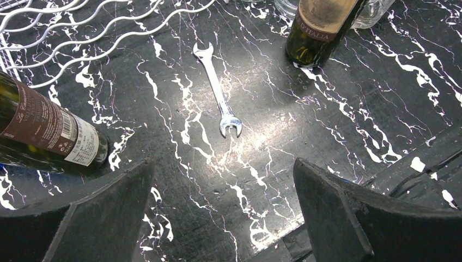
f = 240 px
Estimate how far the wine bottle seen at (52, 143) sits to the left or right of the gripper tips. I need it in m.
0.174 m left
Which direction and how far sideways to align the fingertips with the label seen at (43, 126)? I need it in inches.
6.7 in left
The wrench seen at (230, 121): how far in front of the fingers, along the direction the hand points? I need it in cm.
About 15.4 cm
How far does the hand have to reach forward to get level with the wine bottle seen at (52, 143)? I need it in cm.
About 6.0 cm
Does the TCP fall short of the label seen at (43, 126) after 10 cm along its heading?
No
